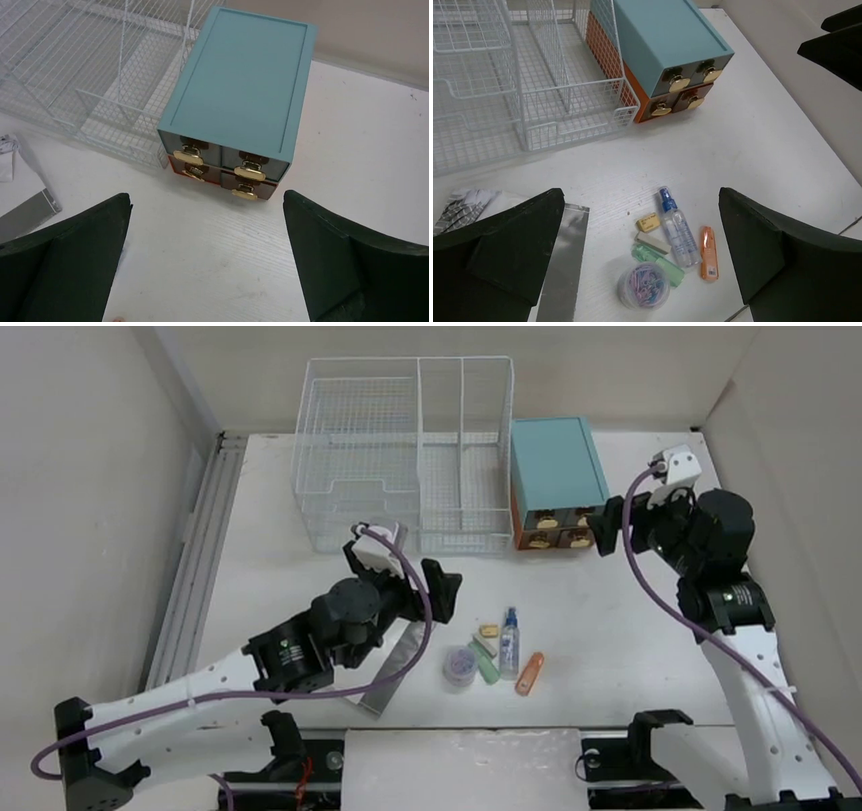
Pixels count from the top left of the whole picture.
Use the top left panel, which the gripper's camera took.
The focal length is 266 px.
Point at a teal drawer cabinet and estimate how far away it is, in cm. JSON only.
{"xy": [241, 80], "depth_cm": 34.4}
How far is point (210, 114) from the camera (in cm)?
32.3
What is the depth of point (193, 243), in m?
0.402
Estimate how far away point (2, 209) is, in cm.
42.3
